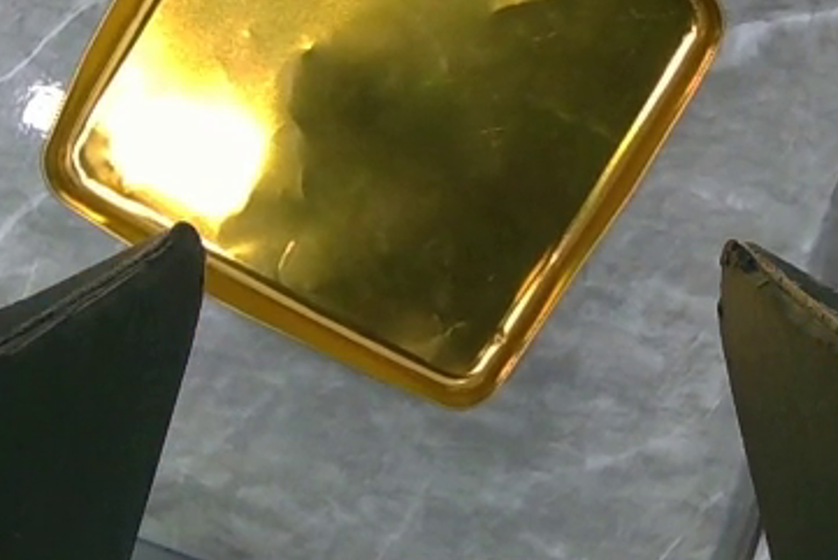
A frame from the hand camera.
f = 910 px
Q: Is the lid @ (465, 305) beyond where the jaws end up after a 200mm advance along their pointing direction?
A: no
